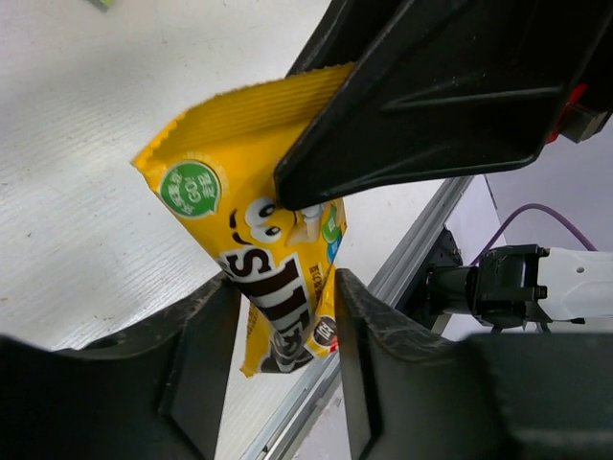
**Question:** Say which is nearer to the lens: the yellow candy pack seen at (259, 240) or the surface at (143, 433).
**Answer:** the surface at (143, 433)

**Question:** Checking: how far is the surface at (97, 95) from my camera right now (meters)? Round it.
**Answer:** 0.25 m

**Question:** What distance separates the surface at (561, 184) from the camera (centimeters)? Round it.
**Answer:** 61 cm

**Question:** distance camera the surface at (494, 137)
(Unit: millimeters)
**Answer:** 116 mm

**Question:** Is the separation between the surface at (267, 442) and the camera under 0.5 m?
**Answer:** yes

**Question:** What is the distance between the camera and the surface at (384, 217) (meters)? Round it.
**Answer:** 0.46 m

